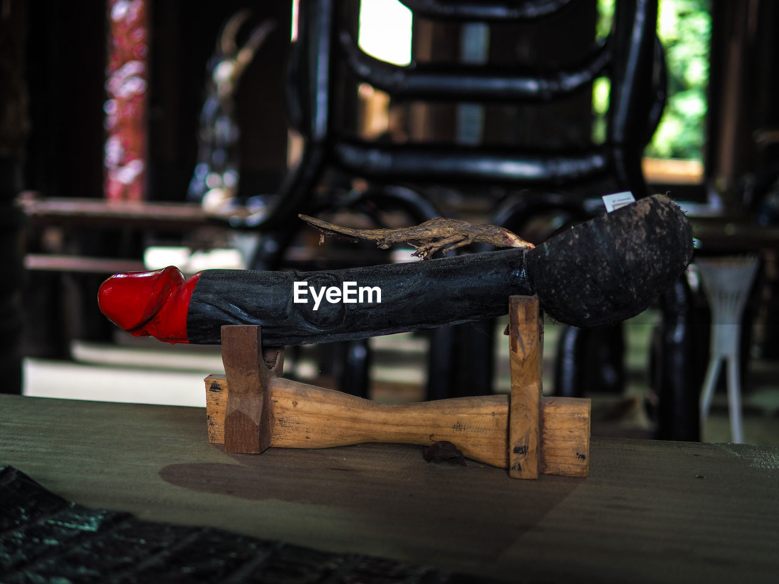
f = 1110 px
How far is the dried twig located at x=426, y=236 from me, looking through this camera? 94.4 centimeters
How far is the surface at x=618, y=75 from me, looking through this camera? 136.4 centimeters
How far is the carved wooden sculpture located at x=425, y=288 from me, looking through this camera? 90.9 centimeters
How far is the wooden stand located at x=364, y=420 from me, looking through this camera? 93.6 centimeters
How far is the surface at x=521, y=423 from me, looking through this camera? 89.1 centimeters
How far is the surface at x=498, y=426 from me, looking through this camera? 90.8 centimeters
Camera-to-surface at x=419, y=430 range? 93.3 centimeters
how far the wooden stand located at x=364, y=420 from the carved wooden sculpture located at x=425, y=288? 12.6 centimeters
